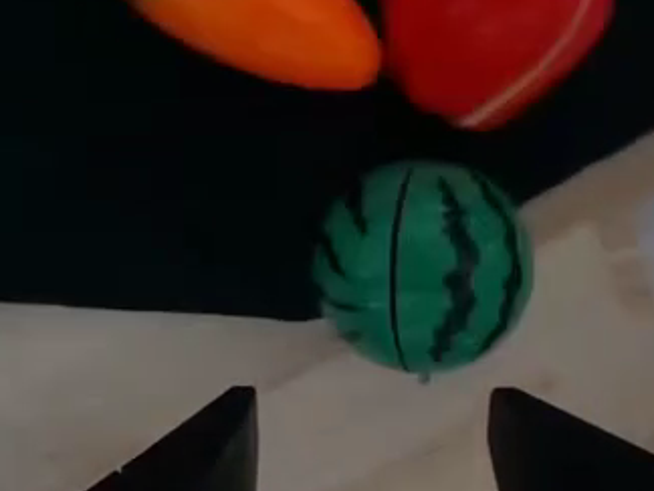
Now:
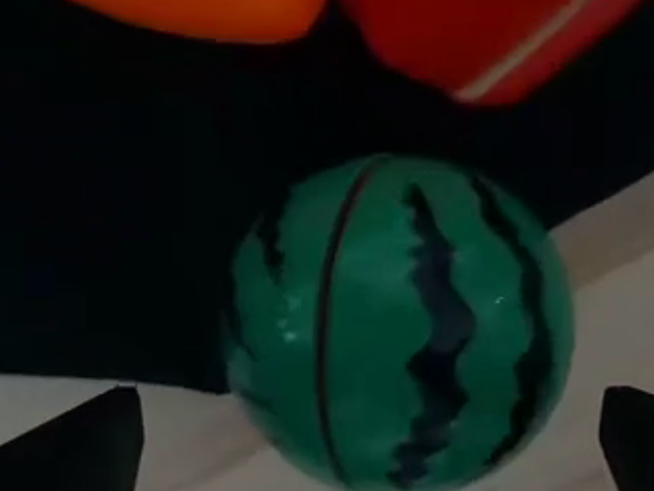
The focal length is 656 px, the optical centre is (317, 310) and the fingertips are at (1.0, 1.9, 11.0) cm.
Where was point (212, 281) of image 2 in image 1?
[305, 244]
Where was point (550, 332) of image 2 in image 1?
[520, 265]
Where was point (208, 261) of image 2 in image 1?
[296, 231]
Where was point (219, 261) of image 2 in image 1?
[305, 230]
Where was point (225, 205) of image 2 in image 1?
[311, 193]
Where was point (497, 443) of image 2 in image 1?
[492, 328]
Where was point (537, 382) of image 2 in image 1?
[514, 292]
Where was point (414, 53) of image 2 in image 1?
[434, 98]
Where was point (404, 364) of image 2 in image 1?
[441, 280]
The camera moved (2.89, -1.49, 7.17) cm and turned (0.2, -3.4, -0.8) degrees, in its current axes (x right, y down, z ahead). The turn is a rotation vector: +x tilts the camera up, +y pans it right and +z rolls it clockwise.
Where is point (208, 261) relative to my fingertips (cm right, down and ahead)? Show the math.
Same point in image 1: (296, 231)
Lens distortion: small
With the camera's turn undone = (296, 231) rotated by (-0.2, 3.4, 0.8) degrees = (336, 233)
Parallax in x = 336 - 208 = 128 px
Pixels from centre = 336 - 317 = 19 px
Depth = (focal length * move right - pixels from centre * move ahead) / parallax = (656 * 2.89 - 19 * 7.17) / 128 = (1895.84 - 136.23) / 128 = 1759.61 / 128 = 13.7 cm
Right of the camera = (x - centre x) * depth / focal length = (208 - 317) * 13.7 / 656 = -2.3 cm
Down from the camera = (y - centre y) * depth / focal length = (261 - 310) * 13.7 / 656 = -1.0 cm
From the fingertips = (right, down, depth) - fingertips = (-2.3, -1.0, 13.7) - (1.0, 1.9, 11.0) = (-3.3, -2.9, 2.7) cm
Is that point where the fingertips would close? no
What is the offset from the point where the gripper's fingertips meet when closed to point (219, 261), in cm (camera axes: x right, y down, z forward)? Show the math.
Same point in image 1: (305, 230)
Lens distortion: small
With the camera's turn undone = (305, 230) rotated by (-0.2, 3.4, 0.8) degrees = (345, 232)
Parallax in x = 345 - 219 = 126 px
Pixels from centre = 345 - 317 = 28 px
Depth = (focal length * move right - pixels from centre * move ahead) / parallax = (656 * 2.89 - 28 * 7.17) / 126 = (1895.84 - 200.76) / 126 = 1695.08 / 126 = 13.5 cm
Right of the camera = (x - centre x) * depth / focal length = (219 - 317) * 13.5 / 656 = -2.0 cm
Down from the camera = (y - centre y) * depth / focal length = (261 - 310) * 13.5 / 656 = -1.0 cm
From the fingertips = (right, down, depth) - fingertips = (-2.0, -1.0, 13.5) - (1.0, 1.9, 11.0) = (-3.0, -2.9, 2.5) cm
Is that point where the fingertips would close? no
